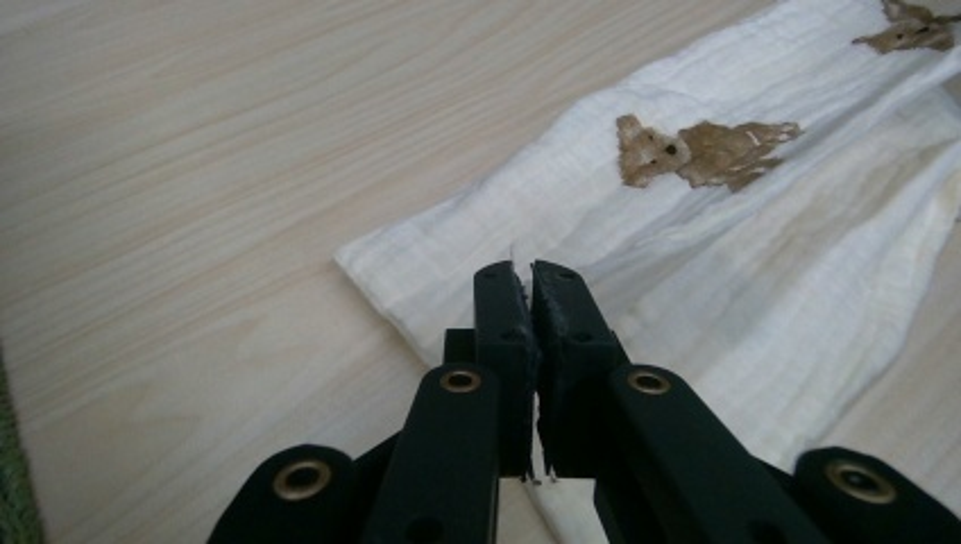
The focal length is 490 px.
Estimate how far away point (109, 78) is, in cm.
25.1
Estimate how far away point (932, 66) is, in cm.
23.7
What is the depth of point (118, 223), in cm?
20.3
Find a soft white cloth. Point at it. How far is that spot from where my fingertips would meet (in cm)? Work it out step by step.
Where the fingertips would meet: pixel (522, 304), depth ≈ 11.4 cm
Soft white cloth: pixel (758, 282), depth ≈ 18.3 cm
Forward = object depth − fingertip depth = 18.3 − 11.4 = 6.9 cm
Right of the fingertips ≈ 9.4 cm
Down from the fingertips ≈ -0.4 cm
Straight-line distance = √(forward² + right² + down²) = √(6.9² + 9.4² + (-0.4)²) = 11.7 cm
